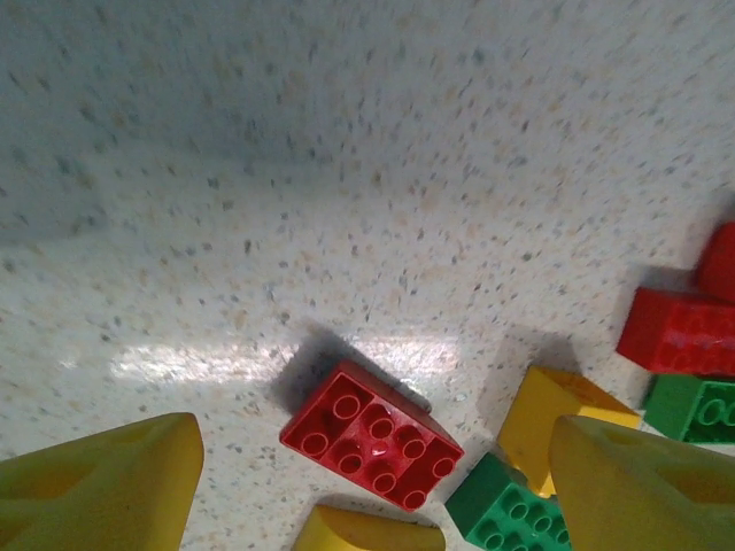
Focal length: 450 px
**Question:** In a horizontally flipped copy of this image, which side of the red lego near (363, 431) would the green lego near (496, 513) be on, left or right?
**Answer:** Left.

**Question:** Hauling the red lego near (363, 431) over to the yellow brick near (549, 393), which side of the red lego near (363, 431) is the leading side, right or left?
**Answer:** Right.

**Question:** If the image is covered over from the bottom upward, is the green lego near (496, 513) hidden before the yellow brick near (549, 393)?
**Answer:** Yes.

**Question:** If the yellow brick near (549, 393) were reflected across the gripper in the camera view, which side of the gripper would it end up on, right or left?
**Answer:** Left.

